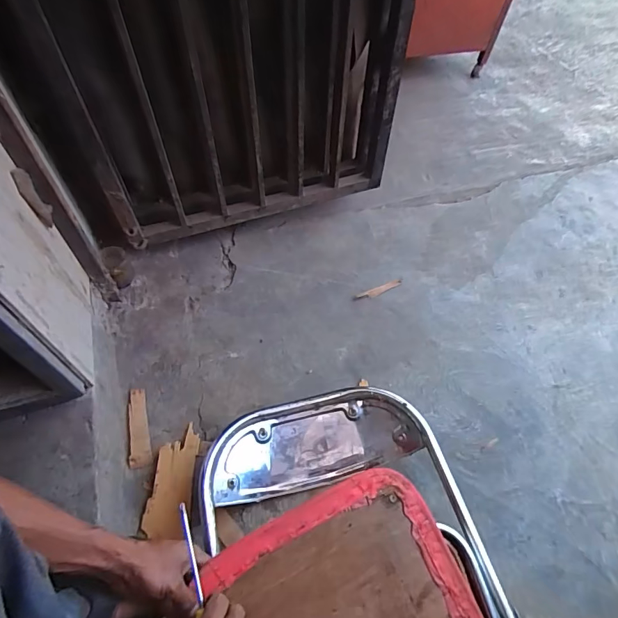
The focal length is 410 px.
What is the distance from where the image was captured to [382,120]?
0.953 m

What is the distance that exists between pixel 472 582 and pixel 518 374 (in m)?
0.440

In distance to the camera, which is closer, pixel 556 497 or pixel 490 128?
pixel 556 497

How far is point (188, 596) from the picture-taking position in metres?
0.505

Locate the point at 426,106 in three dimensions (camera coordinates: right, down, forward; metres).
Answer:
(0.435, -0.749, 1.507)

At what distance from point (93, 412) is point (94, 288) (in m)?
0.277

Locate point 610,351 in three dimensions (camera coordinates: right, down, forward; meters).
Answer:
(0.692, 0.097, 0.937)

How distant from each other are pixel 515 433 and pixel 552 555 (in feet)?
0.683

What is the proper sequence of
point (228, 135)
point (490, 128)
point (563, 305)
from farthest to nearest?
point (490, 128) > point (228, 135) > point (563, 305)

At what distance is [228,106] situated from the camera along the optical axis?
1067mm

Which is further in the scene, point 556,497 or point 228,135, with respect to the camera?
point 228,135

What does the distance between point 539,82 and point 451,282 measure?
4.121 ft

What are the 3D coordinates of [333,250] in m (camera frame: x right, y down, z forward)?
(0.064, -0.154, 1.080)

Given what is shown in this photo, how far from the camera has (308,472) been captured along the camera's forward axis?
0.750m

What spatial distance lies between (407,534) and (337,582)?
0.124m

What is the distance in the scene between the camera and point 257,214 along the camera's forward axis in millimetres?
1023

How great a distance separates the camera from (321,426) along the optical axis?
2.545 feet

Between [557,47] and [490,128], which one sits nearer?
[490,128]

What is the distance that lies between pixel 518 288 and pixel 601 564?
0.604 m

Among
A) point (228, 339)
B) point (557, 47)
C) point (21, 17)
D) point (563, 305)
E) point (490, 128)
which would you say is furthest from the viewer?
point (557, 47)

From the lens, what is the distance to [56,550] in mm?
440

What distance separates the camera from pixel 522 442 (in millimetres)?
809

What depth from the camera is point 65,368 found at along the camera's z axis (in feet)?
2.006
